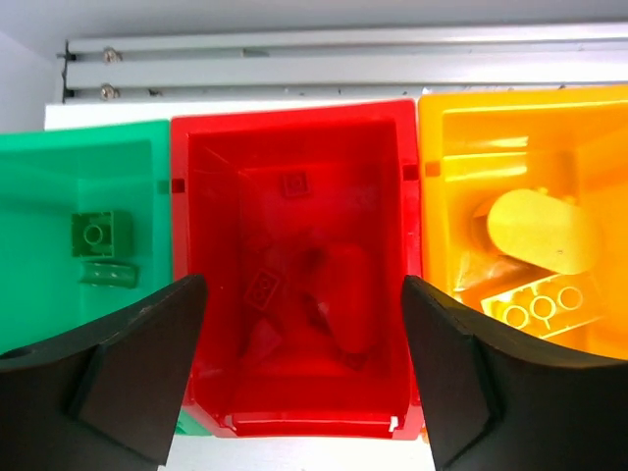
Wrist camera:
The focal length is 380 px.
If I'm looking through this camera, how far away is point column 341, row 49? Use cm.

The depth is 28.3 cm.

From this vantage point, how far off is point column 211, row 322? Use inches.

I'd estimate 8.0 in.

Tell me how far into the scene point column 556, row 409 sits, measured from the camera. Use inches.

Point column 556, row 409 sits about 2.1 in away.

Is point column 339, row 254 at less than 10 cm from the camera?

No

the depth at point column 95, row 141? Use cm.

Approximately 19.7 cm.

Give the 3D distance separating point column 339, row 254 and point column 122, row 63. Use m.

They're about 0.233 m apart.

